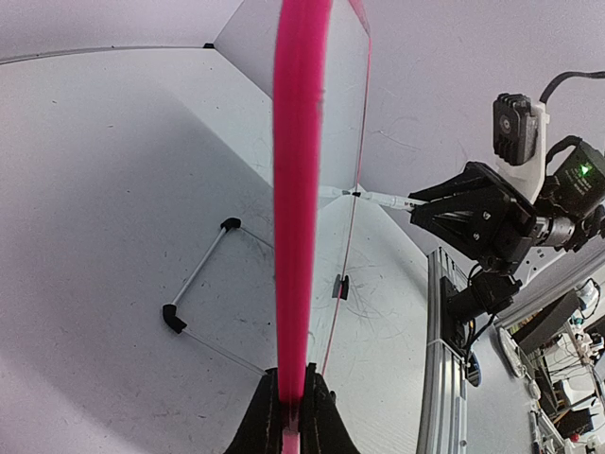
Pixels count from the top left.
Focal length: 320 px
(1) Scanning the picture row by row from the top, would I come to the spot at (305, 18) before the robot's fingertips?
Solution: Yes
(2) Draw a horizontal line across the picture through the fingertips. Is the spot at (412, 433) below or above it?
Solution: Below
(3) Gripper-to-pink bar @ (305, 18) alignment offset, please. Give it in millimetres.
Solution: Right: 1 millimeter / up: 95 millimeters
